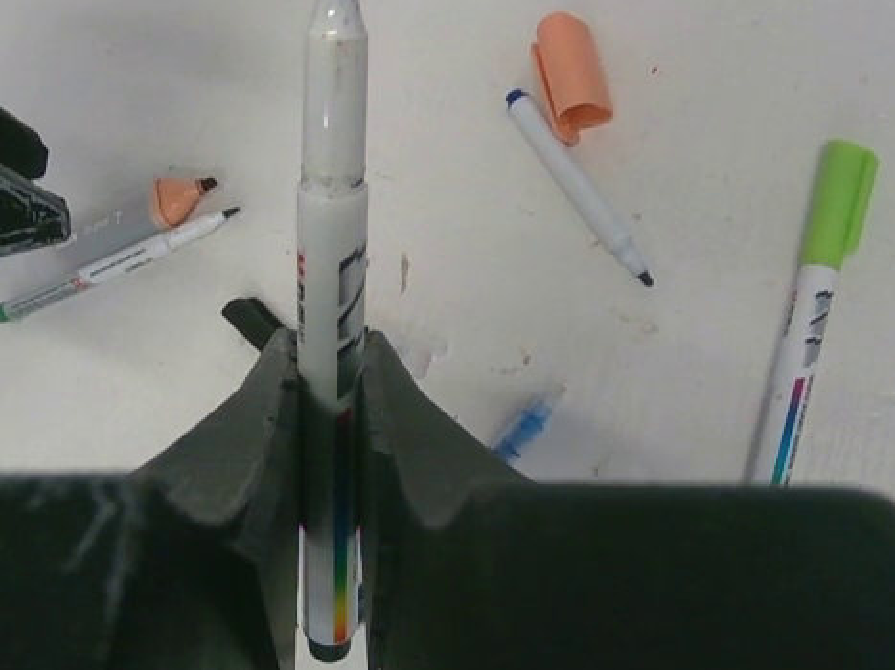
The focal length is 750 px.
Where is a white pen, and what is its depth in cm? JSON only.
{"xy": [591, 205], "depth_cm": 25.9}
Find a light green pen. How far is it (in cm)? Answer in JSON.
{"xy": [846, 169], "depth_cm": 22.8}
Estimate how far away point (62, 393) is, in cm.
33.6
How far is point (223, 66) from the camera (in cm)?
34.8
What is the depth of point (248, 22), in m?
0.35
